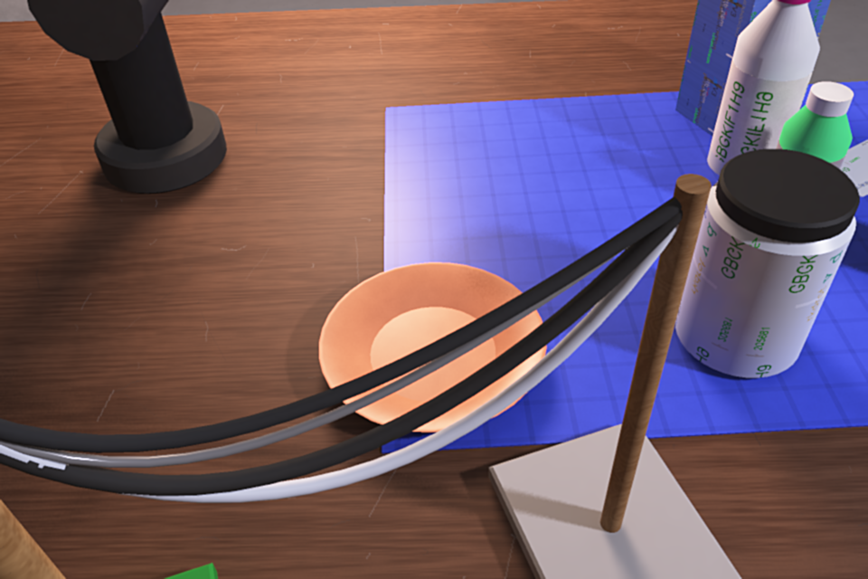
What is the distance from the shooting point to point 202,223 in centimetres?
68.2

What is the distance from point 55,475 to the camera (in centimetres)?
25.5

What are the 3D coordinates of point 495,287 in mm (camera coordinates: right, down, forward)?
(47, -2, 583)

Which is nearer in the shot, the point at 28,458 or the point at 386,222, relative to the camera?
the point at 28,458

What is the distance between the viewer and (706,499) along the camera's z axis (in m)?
0.465

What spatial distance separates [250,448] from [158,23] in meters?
0.503

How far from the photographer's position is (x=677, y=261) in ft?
0.951

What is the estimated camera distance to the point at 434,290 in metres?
0.592

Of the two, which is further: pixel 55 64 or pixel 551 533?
pixel 55 64

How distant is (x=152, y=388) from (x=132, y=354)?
0.042 m

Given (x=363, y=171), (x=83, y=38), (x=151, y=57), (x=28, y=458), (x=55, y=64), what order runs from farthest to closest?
(x=55, y=64)
(x=363, y=171)
(x=151, y=57)
(x=83, y=38)
(x=28, y=458)

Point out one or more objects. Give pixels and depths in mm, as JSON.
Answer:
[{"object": "plate", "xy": [413, 322], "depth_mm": 576}]

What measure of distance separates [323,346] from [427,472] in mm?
121

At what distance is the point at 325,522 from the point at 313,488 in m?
0.165

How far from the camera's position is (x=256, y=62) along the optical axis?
35.50 inches

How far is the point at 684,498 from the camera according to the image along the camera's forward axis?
1.471 feet

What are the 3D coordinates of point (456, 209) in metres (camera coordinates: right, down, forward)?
(0.020, -0.072, 0.681)

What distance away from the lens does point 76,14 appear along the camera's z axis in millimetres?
604
